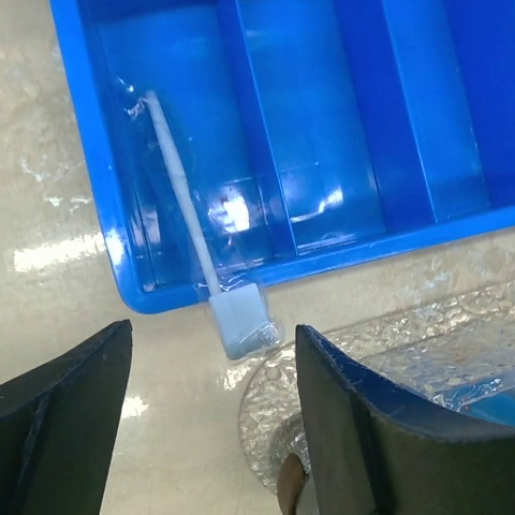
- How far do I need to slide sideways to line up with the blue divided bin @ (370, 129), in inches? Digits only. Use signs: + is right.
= 3.9
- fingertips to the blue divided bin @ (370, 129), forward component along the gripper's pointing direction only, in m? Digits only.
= 0.171
